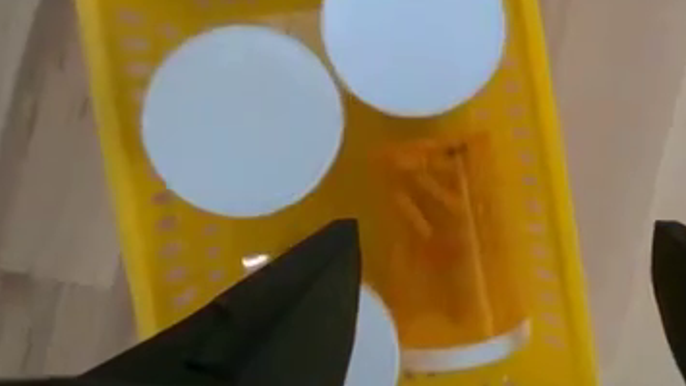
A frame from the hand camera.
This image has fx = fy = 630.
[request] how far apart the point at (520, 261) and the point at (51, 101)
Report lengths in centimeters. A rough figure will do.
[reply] 16 cm
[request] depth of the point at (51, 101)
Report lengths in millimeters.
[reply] 219 mm
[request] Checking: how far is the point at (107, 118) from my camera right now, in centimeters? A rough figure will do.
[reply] 16 cm
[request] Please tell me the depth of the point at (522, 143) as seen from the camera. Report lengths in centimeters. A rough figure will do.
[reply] 17 cm
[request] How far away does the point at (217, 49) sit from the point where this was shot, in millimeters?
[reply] 148 mm
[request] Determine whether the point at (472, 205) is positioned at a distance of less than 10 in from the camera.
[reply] yes
